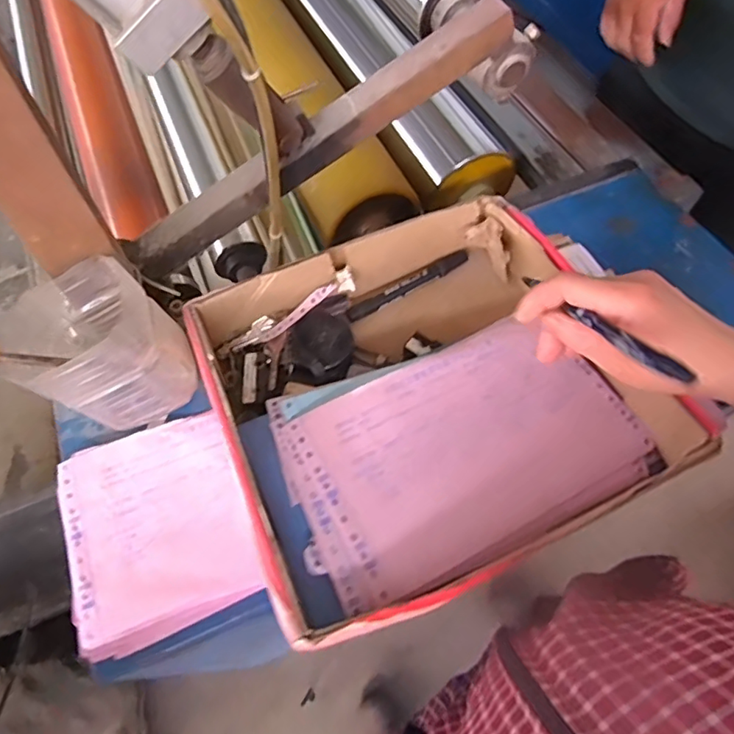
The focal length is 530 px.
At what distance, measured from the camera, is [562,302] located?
327 millimetres

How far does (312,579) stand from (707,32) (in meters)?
0.864

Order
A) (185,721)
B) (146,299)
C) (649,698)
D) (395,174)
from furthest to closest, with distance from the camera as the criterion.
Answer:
(185,721)
(395,174)
(146,299)
(649,698)

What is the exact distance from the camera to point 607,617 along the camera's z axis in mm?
296

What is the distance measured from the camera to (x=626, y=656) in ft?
0.849

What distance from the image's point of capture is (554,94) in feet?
2.533

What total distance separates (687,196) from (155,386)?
75.2 centimetres

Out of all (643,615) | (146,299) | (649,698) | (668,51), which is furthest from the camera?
(668,51)

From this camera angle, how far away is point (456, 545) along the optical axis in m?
0.374

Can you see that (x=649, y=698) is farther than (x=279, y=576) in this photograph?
No

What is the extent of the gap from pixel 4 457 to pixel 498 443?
148.5 centimetres

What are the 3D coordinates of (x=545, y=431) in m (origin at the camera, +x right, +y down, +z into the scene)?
(0.132, 0.047, 0.418)

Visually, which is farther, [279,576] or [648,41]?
[648,41]

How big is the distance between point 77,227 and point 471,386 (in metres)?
0.306

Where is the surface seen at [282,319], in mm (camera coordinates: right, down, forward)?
(-74, -41, 458)

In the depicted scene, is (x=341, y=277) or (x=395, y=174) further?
(x=395, y=174)

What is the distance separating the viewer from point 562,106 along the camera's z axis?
30.46 inches

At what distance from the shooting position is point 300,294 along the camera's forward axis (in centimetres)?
46.0

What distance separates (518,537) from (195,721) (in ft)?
3.413

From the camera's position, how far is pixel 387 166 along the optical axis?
694 millimetres

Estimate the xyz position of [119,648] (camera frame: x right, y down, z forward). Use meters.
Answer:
(-0.168, 0.190, 0.364)

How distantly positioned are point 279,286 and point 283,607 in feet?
0.796

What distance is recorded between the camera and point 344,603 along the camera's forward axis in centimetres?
33.4
